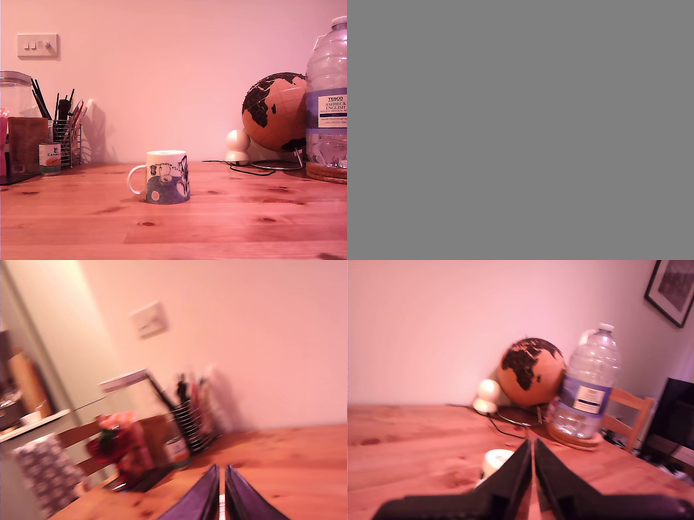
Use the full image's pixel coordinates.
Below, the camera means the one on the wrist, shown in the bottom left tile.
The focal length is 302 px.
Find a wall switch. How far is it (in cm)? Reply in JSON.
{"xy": [150, 320], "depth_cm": 102.3}
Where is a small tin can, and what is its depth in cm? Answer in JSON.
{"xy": [176, 449], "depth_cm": 83.8}
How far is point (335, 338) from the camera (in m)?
0.729
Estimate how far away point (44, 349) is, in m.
2.154
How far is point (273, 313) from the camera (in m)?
0.792
